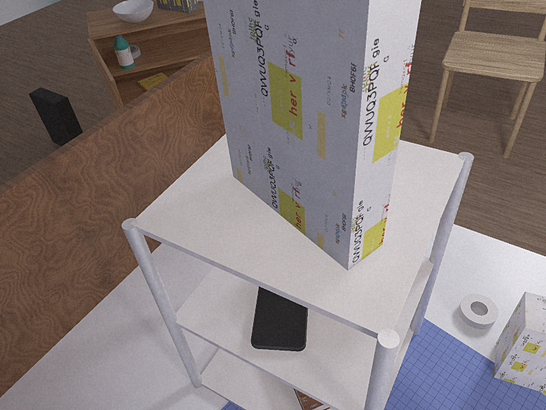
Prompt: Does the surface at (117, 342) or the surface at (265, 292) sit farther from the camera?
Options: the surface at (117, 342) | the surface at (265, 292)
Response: the surface at (117, 342)

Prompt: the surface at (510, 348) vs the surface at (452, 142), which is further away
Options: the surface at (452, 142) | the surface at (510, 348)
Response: the surface at (452, 142)

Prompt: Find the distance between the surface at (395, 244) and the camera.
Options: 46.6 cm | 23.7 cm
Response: 46.6 cm

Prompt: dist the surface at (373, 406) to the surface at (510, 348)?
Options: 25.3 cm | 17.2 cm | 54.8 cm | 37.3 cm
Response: 37.3 cm

